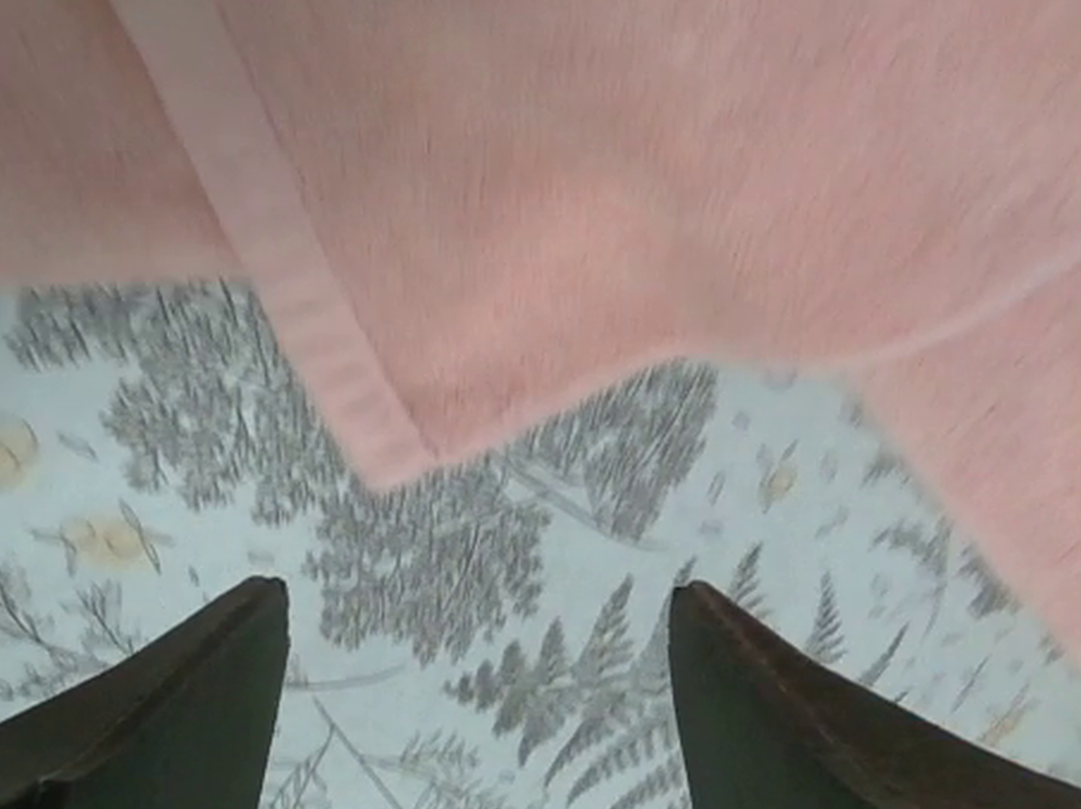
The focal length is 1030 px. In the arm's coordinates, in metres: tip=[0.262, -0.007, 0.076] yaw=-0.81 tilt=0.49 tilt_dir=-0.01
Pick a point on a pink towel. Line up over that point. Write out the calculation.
Pink towel: at (907, 137)
Where the gripper would land: (354, 388)
Gap right in the image ≈ 0.127 m
Gap up in the image ≈ 0.041 m
Image right, in the arm's axes = (cos(yaw), sin(yaw)) = (cos(-0.81), sin(-0.81)) = (0.689, -0.724)
Image up, in the arm's axes = (-sin(yaw), cos(yaw)) = (0.724, 0.689)
Move = gap right · image right + gap up · image up = 0.127 · (0.689, -0.724) + 0.041 · (0.724, 0.689) = (0.117, -0.064) m
New position = tip + move = (0.262, -0.007) + (0.117, -0.064) = (0.379, -0.071) m
Length of the move = √(0.117² + (-0.064)²) = 0.133 m
Lined up before the move (within 0.02 m)? 0.133 ≥ 0.02, so no
